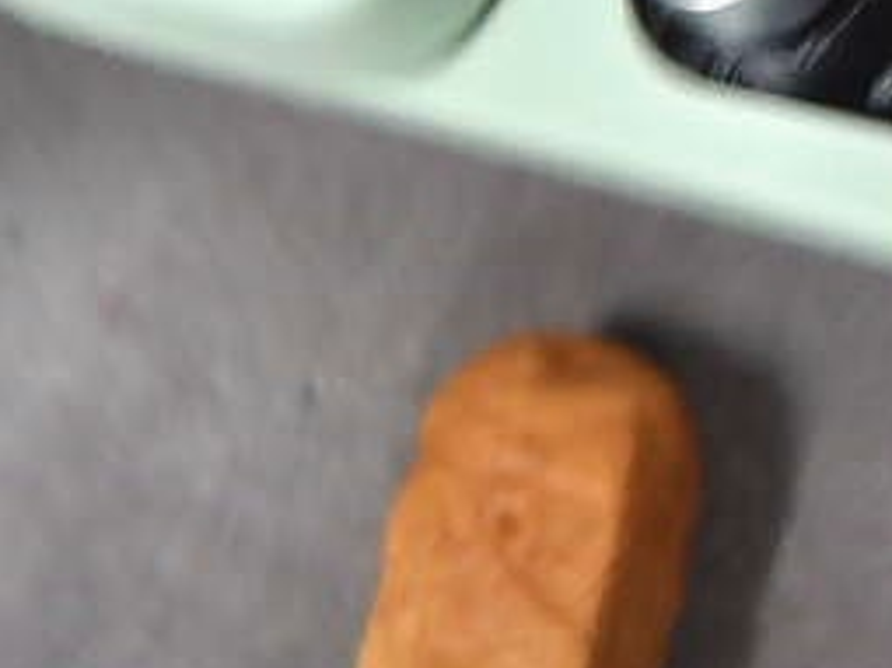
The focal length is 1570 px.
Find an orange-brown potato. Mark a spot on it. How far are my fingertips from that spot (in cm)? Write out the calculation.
Where the fingertips would meet: pixel (530, 611), depth ≈ 12.3 cm
Orange-brown potato: pixel (547, 501), depth ≈ 28.1 cm
Forward = object depth - fingertip depth = 28.1 - 12.3 = 15.8 cm
Right of the fingertips ≈ 0.4 cm
Down from the fingertips ≈ 1.8 cm
Total distance = sqrt(forward^2 + right^2 + down^2) = sqrt(15.8^2 + 0.4^2 + 1.8^2) = 15.9 cm
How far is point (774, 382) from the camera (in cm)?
31.7
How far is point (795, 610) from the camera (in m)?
0.30
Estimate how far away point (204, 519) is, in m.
0.37
